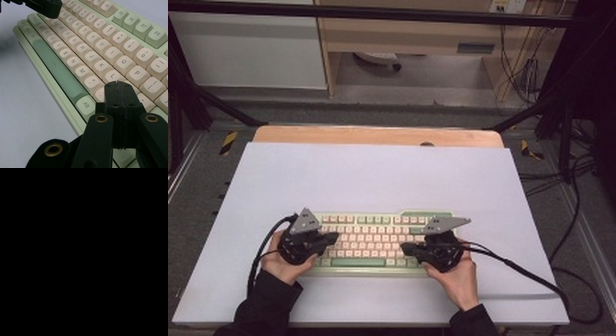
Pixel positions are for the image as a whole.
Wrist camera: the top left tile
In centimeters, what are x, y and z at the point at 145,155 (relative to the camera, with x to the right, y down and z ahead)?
(2.6, 3.0, 6.1)

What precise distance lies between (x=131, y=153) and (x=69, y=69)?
0.11 m

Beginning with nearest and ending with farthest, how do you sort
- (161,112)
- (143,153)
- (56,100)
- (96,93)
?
1. (143,153)
2. (161,112)
3. (96,93)
4. (56,100)

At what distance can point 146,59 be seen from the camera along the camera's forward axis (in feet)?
0.46

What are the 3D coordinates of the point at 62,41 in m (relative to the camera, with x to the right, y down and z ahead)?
(-0.028, -0.055, 0.202)

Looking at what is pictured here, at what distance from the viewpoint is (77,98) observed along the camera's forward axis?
14.8 centimetres

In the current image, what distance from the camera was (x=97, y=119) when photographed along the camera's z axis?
70 millimetres

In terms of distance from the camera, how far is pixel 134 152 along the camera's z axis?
0.10m

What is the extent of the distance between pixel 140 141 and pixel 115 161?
0.05 m

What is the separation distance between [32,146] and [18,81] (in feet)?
0.32

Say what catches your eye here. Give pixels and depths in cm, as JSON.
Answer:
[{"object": "Alt key", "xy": [87, 105], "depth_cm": 14.0}]

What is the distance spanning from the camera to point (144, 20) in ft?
0.54

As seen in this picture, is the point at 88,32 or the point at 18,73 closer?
the point at 88,32

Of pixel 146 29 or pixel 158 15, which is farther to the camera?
pixel 158 15

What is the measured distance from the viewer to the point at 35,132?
172mm

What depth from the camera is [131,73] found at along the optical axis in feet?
0.46

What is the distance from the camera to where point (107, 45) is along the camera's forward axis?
169 millimetres

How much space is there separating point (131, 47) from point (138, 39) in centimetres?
1.9
